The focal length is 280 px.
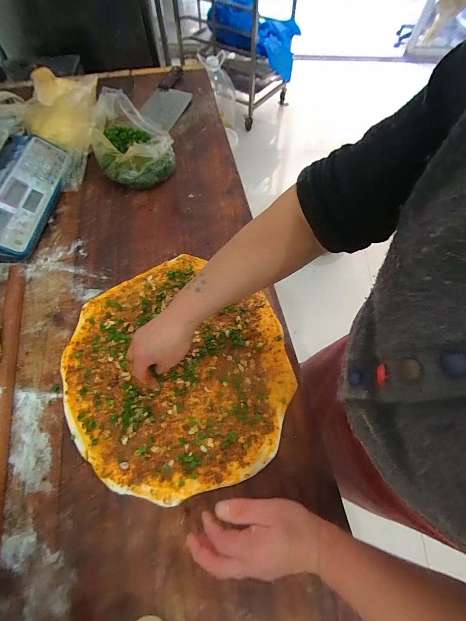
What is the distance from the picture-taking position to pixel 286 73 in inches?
80.39

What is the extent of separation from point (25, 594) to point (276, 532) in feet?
1.077

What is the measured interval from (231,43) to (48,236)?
1.965 metres

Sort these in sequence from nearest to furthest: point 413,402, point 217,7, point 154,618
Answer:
point 413,402, point 154,618, point 217,7

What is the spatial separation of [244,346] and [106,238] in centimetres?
38.3

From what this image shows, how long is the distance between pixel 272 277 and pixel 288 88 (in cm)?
251.8

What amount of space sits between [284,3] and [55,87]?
200.4 centimetres

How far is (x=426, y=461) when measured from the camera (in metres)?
0.170

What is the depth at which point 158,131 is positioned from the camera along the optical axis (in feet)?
2.105

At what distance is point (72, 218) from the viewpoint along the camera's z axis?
0.610 m

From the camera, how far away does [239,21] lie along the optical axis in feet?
5.692

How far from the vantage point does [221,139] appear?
768mm

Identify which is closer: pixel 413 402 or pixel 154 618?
pixel 413 402

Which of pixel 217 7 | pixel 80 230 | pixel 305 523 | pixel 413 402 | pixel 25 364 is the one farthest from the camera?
pixel 217 7

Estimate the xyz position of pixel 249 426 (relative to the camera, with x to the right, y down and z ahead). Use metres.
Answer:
(0.024, 0.176, 0.417)

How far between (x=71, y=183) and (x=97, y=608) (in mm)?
750

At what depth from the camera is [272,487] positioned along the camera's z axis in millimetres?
391

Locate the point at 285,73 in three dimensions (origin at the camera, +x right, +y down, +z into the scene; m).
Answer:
(0.385, -1.740, 2.025)

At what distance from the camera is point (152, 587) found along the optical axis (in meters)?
0.341

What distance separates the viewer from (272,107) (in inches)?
84.50

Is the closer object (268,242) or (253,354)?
(268,242)

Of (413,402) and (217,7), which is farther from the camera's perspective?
(217,7)

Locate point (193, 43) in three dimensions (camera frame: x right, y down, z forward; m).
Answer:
(-0.281, -1.882, 1.943)
